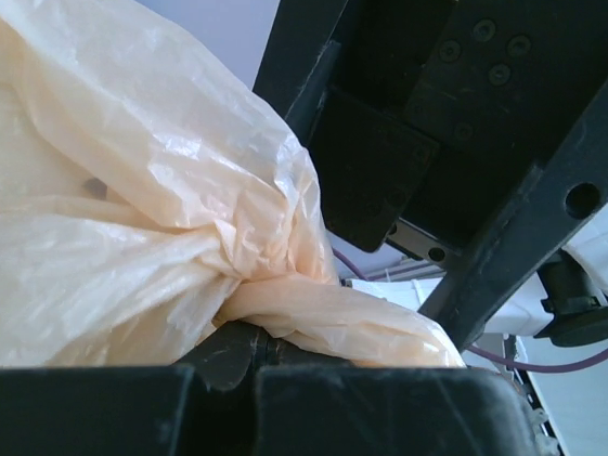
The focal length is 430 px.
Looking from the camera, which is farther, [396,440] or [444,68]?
[444,68]

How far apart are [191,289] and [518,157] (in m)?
0.090

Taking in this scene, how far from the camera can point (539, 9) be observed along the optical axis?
0.323ft

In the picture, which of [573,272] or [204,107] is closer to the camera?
[204,107]

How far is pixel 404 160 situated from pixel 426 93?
0.066 feet

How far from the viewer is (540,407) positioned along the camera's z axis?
2.202 meters

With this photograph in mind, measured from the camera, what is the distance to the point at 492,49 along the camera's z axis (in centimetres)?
10.4

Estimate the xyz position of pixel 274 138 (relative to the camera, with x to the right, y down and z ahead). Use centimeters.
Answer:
(-0.8, -2.3, 10.9)

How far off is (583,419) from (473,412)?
8.821 feet

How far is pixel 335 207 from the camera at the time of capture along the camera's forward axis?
142 millimetres

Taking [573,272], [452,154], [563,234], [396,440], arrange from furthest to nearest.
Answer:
[573,272]
[452,154]
[563,234]
[396,440]

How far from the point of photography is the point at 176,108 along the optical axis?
10.8cm

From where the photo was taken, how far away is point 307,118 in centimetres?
12.3

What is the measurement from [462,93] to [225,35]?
1.598 ft

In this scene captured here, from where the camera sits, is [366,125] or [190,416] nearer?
[190,416]

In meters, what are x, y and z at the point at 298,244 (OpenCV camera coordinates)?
(-0.001, 0.004, 0.109)

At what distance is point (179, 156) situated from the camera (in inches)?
4.07

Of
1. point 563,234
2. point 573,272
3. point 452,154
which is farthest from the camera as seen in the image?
point 573,272

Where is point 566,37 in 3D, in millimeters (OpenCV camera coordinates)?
(59, -43, 98)

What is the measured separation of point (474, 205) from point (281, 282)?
60 millimetres

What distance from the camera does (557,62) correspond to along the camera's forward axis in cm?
10.0

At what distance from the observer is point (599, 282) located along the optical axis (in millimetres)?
359

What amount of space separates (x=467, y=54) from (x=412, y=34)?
0.057ft
